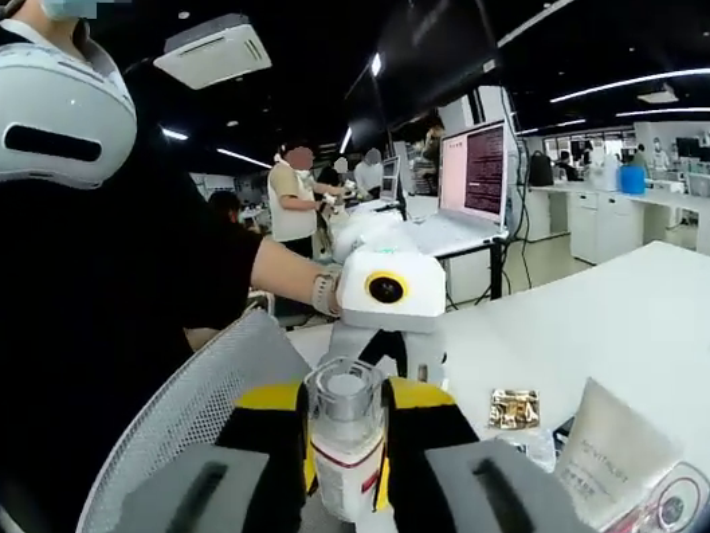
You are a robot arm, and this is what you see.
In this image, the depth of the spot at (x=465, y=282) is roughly 205.8 centimetres.
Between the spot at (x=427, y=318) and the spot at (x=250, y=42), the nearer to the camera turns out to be the spot at (x=427, y=318).
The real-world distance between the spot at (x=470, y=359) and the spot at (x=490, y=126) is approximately 47.0 centimetres.
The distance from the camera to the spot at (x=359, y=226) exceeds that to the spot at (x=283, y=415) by 12.9 centimetres.
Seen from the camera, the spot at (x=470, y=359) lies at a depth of 38.5 centimetres.
